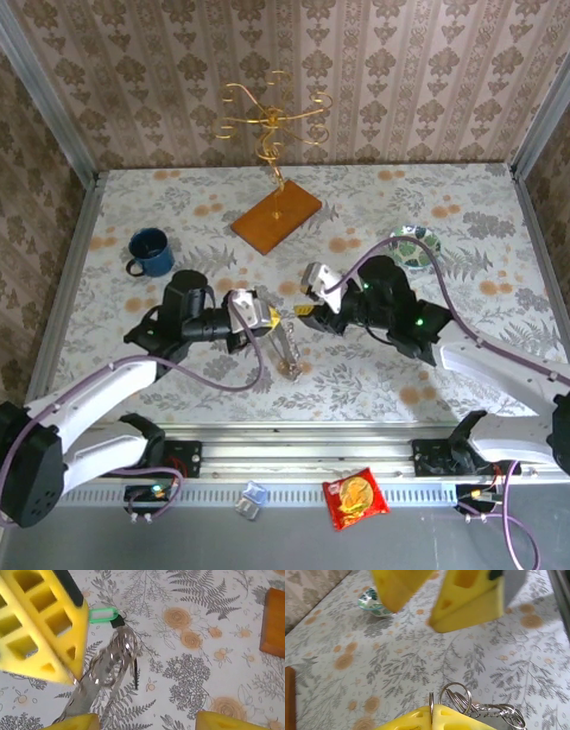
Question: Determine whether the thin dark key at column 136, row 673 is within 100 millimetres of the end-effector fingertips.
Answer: No

